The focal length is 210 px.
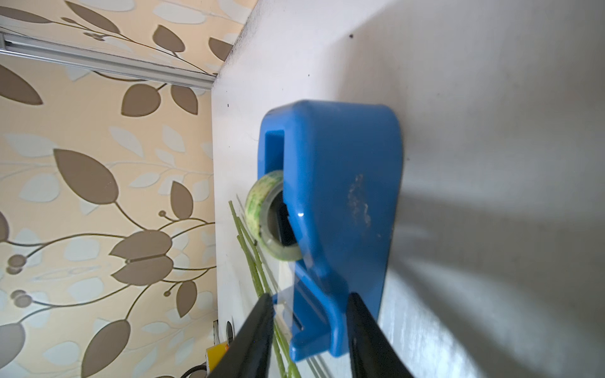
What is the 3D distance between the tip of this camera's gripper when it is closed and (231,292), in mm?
430

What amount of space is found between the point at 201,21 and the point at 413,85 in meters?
0.389

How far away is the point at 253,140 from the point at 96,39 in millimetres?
448

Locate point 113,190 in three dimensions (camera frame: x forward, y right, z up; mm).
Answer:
(566, -521, -12)

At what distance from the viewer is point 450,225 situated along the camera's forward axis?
7.9cm

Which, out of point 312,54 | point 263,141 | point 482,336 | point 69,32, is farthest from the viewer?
point 69,32

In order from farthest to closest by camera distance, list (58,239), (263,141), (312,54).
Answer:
(58,239) > (312,54) > (263,141)

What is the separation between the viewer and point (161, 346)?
67.9 centimetres

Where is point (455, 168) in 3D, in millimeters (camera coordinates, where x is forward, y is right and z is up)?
(77, 54, 6)

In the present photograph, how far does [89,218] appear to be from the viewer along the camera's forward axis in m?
0.549

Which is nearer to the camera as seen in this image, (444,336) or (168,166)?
(444,336)

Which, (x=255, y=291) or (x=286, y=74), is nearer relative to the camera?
(x=286, y=74)

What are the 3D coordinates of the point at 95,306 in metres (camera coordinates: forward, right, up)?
(0.579, -0.580, -0.310)

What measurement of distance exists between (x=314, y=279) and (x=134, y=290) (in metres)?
0.777

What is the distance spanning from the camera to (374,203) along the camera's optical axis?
89 mm

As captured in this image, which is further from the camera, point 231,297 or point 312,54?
point 231,297

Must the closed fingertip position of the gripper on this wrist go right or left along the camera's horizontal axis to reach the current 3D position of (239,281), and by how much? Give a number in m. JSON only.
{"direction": "left", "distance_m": 0.123}

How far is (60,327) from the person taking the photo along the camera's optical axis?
1.793ft

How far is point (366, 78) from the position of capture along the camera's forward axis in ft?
0.352

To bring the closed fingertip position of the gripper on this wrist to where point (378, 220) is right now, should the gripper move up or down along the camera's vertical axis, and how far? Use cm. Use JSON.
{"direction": "up", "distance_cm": 3.6}

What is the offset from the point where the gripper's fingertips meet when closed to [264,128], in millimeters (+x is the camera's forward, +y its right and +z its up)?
(5, -21, 76)

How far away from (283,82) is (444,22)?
0.136 meters

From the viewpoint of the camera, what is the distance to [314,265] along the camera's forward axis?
84 mm

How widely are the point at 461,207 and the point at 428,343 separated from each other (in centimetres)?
5.6

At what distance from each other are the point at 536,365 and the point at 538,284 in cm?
2.3

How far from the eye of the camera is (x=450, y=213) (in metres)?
0.079

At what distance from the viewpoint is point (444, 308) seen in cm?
8.3
